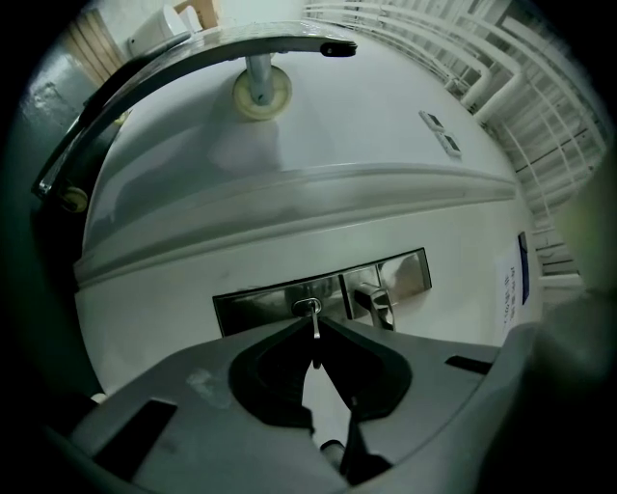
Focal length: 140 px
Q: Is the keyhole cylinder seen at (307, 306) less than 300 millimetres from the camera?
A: yes
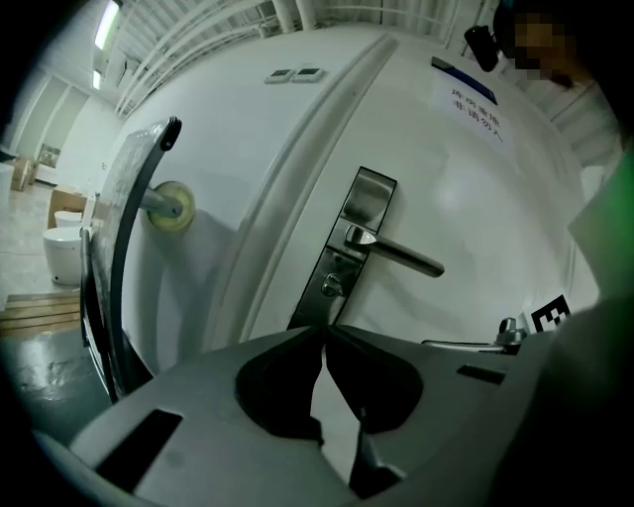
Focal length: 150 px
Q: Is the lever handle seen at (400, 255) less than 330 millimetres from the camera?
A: yes
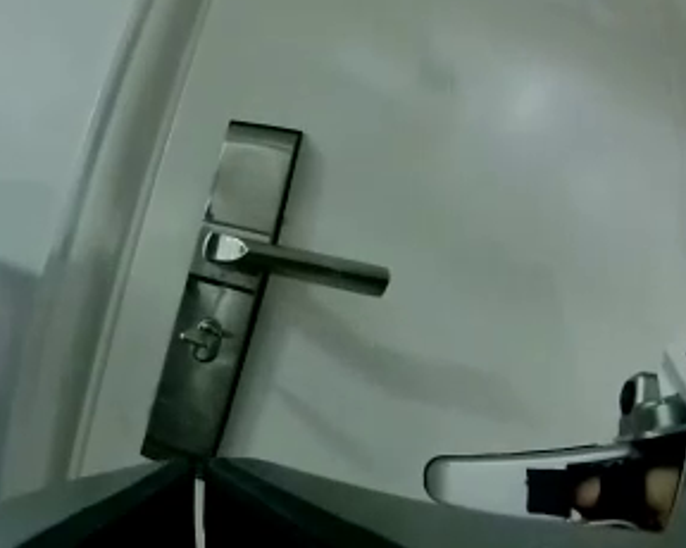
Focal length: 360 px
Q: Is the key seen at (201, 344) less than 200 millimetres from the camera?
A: no
